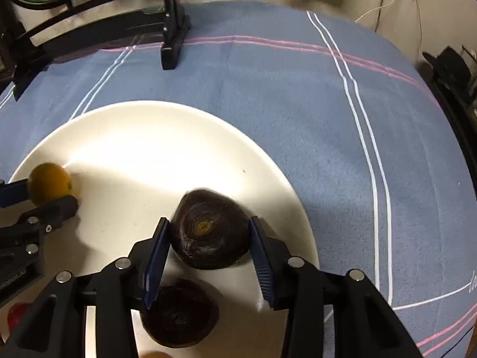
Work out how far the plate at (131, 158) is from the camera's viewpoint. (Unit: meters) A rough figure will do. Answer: 0.16 meters.
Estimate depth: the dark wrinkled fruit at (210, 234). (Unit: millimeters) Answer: 102 millimeters.
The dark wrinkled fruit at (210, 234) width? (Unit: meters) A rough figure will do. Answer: 0.04 meters.
